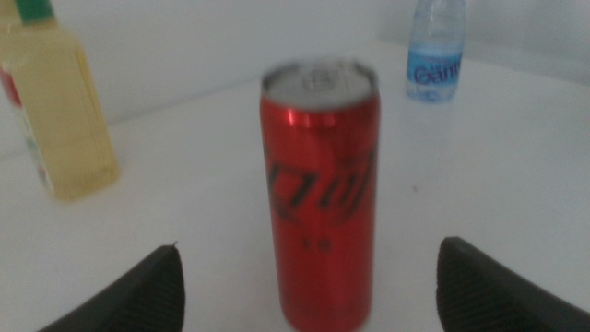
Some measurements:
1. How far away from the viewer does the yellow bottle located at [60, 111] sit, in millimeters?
That's 333 mm.
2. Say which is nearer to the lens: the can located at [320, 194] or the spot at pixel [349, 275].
That would be the can located at [320, 194].
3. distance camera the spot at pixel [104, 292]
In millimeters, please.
Roughly 91 mm.
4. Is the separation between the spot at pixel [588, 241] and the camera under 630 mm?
yes
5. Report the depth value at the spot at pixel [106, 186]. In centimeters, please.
I'd say 40.4 cm.
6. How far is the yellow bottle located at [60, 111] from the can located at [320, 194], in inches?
Straight line: 9.9 in.
